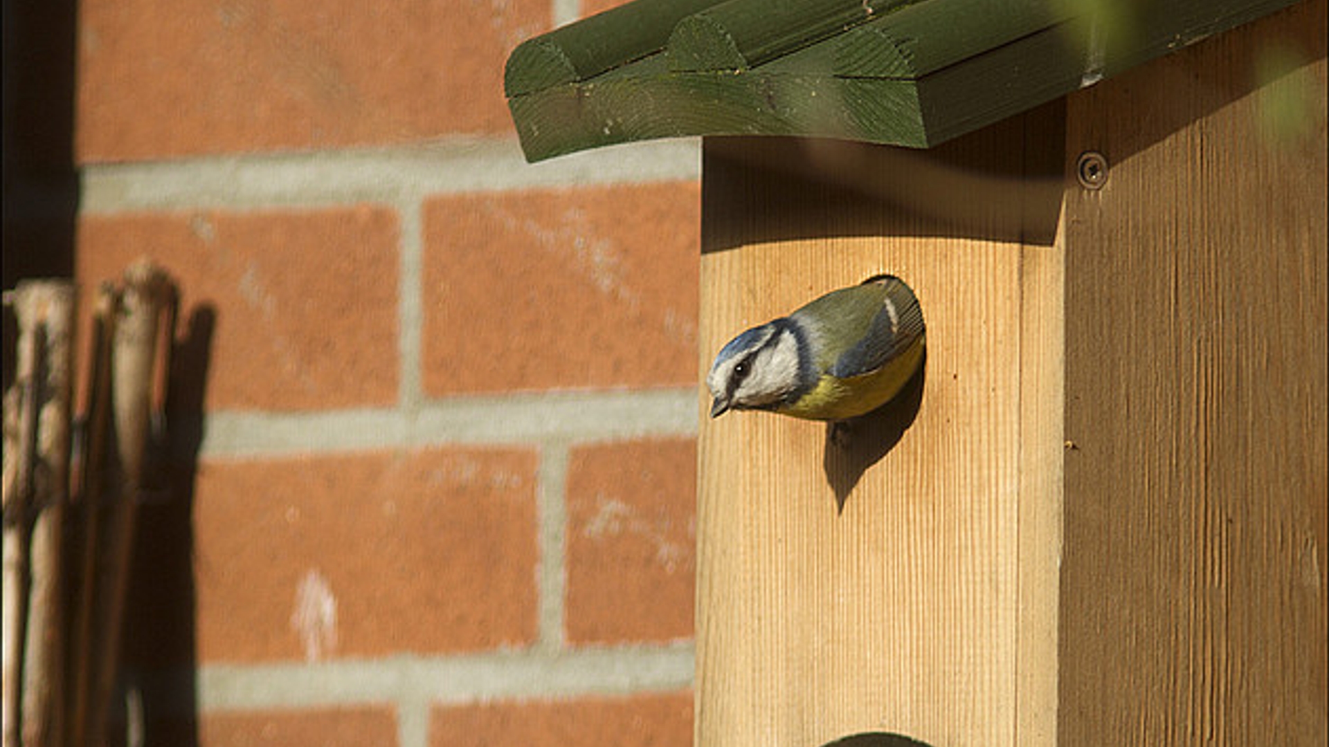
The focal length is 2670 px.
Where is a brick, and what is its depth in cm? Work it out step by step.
Location: (367, 553)
Edges: (194, 566), (534, 543)
Size in the image = sqrt((534 - 194)^2 + (566 - 543)^2) = 341 px
Actual size ≈ 11.3 cm
Depth = focal length * actual size / size in the image = 2670 * 11.3 / 341 = 88.5 cm
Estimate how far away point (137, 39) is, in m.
0.904
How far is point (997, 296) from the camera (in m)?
0.665
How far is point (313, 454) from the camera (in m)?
0.884
